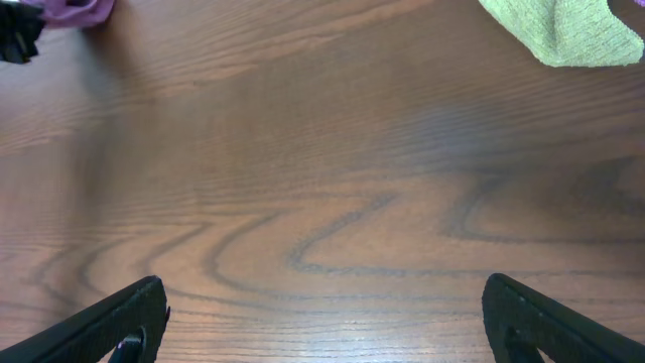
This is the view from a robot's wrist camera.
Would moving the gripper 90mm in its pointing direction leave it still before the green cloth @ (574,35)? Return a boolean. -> true
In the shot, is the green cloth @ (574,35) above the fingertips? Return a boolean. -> true
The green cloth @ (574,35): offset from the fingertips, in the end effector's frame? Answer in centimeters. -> 17.9 to the right, 6.9 up and 17.9 forward
